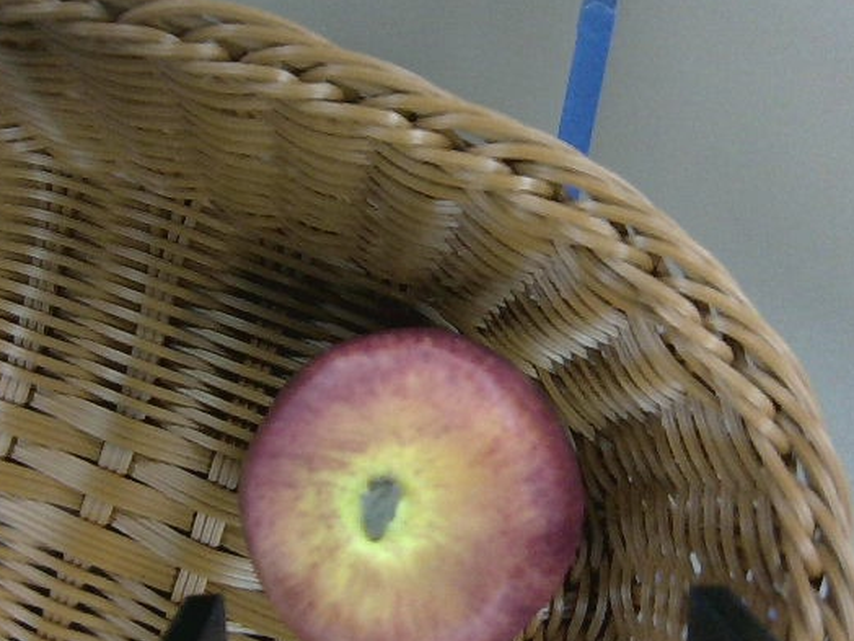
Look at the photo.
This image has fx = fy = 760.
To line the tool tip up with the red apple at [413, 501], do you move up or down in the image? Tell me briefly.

Up from the camera's view.

